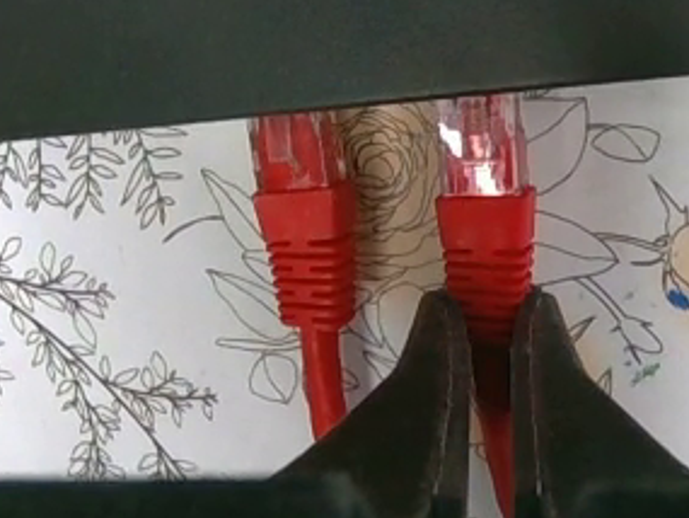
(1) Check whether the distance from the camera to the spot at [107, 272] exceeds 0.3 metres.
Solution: nope
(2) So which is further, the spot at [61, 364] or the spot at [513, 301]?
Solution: the spot at [61, 364]
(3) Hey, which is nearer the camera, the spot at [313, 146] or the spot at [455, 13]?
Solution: the spot at [455, 13]
